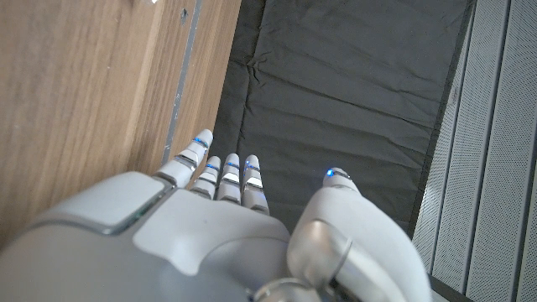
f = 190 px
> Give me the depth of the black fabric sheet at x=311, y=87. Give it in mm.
657
